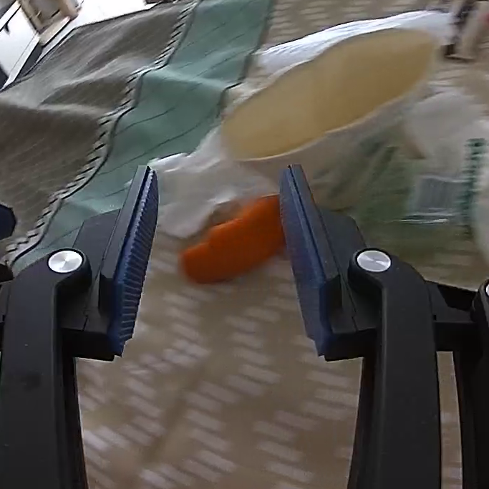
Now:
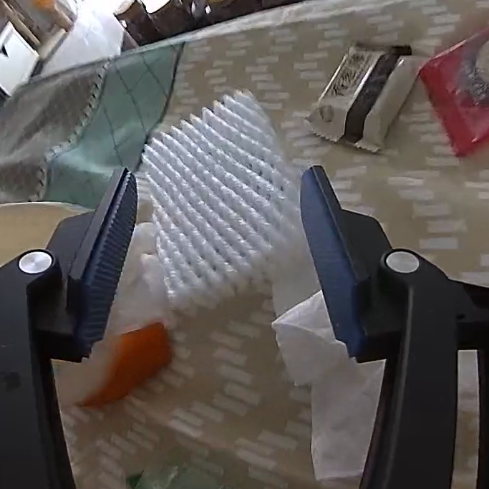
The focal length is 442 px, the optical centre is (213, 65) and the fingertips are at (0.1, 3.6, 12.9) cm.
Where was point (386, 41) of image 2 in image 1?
out of view
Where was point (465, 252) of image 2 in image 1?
out of view
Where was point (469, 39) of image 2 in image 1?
out of view
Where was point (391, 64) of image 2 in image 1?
[473, 5]
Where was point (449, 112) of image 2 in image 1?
out of view
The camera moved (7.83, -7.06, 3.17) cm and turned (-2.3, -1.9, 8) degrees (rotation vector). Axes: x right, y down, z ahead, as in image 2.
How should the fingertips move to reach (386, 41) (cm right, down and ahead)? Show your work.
Match in image 1: out of view, so can't triangulate
Depth ≈ 22.7 cm
Right of the camera ≈ 9.4 cm
Down from the camera ≈ -1.3 cm
From the fingertips = (right, down, depth) - fingertips = (9.4, -1.3, 22.7) - (0.1, 3.6, 12.9) = (9.3, -4.9, 9.8) cm
Between the fingers? no
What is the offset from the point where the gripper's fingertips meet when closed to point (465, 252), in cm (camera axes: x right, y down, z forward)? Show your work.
Match in image 1: out of view, so can't triangulate
Depth ≈ 13.0 cm
Right of the camera ≈ 9.1 cm
Down from the camera ≈ 6.8 cm
From the fingertips = (right, down, depth) - fingertips = (9.1, 6.8, 13.0) - (0.1, 3.6, 12.9) = (9.0, 3.2, 0.1) cm
Between the fingers? no
